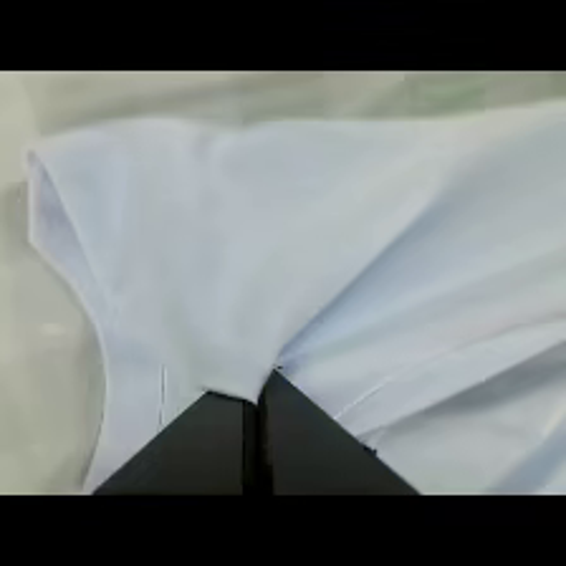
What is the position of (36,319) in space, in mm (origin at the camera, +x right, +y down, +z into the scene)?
(-87, 10, 233)

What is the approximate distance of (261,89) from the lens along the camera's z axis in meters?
0.247

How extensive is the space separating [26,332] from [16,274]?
0.023 m

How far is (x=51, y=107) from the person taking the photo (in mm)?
221

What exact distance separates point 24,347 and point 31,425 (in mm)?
32

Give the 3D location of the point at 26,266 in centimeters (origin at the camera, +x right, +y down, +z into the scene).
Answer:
(-8.9, -1.0, 22.8)

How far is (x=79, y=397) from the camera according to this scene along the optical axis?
243 mm

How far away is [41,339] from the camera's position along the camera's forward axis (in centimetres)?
23.5

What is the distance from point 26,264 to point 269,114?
0.113 meters

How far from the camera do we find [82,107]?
224 millimetres

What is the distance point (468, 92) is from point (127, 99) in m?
0.155

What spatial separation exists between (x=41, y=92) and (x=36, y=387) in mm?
112

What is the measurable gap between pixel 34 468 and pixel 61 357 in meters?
0.048

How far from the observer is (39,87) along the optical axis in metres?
0.218

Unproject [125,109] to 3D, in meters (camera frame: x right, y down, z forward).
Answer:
(-0.052, -0.069, 0.230)

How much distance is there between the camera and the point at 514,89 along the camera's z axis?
0.940ft

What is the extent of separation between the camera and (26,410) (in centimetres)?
23.9

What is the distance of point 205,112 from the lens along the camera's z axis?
0.240m
